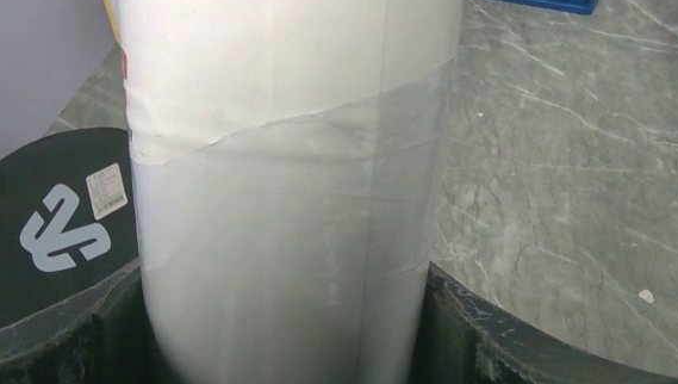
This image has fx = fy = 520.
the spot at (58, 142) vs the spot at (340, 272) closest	spot at (340, 272)
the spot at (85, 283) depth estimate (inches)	17.0
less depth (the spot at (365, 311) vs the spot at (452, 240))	spot at (365, 311)
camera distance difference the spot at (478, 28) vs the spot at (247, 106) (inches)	20.5
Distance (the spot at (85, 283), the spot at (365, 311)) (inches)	16.2
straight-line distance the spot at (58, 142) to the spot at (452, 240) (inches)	16.6
